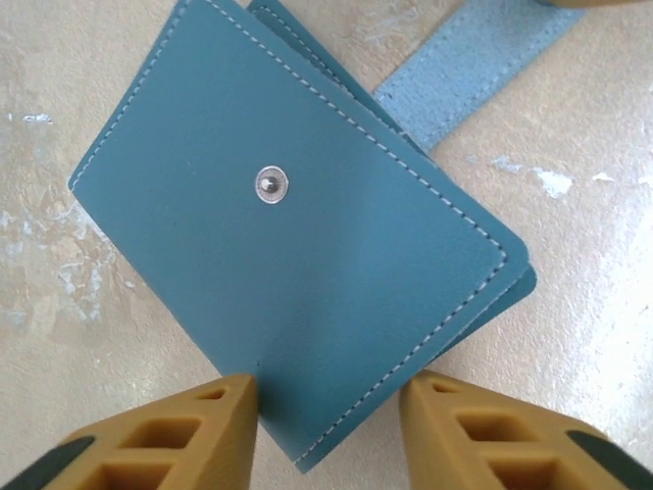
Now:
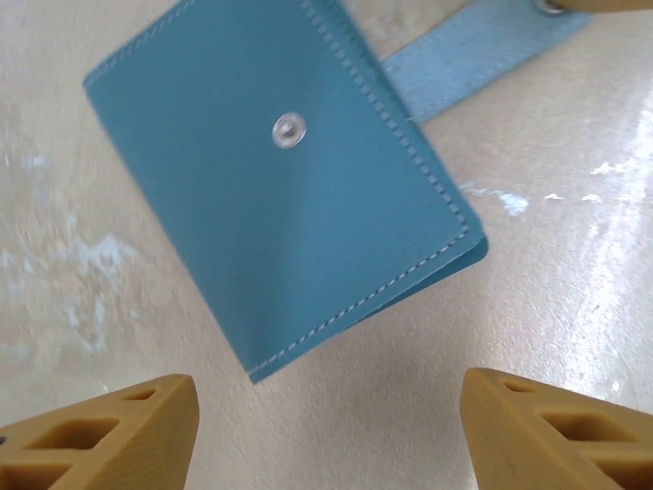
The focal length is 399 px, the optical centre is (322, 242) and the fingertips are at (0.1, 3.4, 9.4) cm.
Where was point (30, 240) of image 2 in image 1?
[29, 200]
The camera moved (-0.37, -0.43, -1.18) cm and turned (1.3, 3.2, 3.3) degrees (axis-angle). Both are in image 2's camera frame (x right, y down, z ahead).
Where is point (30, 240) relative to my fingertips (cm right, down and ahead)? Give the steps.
Match in image 1: (29, 200)
Lens distortion: small
Without the rotation = (29, 200) rotated by (-1.3, -3.2, -3.3) degrees = (-8, 226)
Shift in x = -8 - 30 = -38 px
Pixels from centre = -8 - 322 = -330 px
Depth = (focal length · move right - pixels from centre · move ahead) / shift = (399 · (-0.37) - (-330) · (-1.18)) / (-38) = (-147.63 - 389.4) / (-38) = -537.03 / (-38) = 14.1 cm
Right of the camera ≈ -10.5 cm
Down from the camera ≈ -0.1 cm
From the fingertips = (right, down, depth) - fingertips = (-10.5, -0.1, 14.1) - (0.1, 3.4, 9.4) = (-10.6, -3.5, 4.7) cm
Would the fingertips close on that exact spot? no
